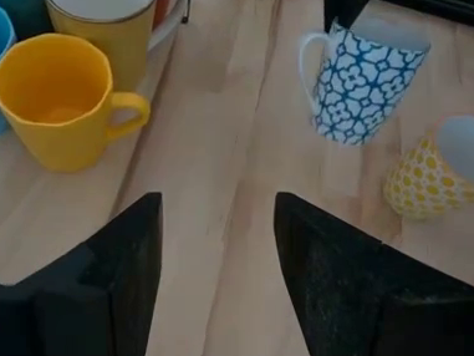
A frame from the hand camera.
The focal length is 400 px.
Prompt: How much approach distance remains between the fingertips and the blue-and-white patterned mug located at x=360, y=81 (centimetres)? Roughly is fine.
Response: The blue-and-white patterned mug located at x=360, y=81 is 28 centimetres ahead.

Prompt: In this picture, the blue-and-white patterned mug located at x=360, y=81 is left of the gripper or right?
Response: For the blue-and-white patterned mug located at x=360, y=81, it's right.

